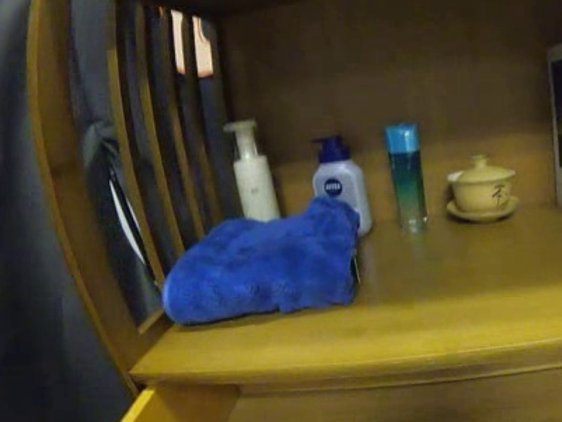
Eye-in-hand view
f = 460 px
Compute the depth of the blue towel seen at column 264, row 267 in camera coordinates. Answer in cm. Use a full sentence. From where the picture was taken, the blue towel seen at column 264, row 267 is about 37.8cm away.
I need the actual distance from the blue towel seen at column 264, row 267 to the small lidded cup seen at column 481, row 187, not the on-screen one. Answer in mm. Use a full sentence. As the crow flies, the blue towel seen at column 264, row 267 to the small lidded cup seen at column 481, row 187 is 287mm.
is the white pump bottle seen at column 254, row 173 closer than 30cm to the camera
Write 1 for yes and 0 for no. 0
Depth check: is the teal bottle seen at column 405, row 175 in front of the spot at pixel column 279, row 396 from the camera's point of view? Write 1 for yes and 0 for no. 0
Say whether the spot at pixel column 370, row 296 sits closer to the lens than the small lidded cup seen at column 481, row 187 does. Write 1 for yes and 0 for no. 1
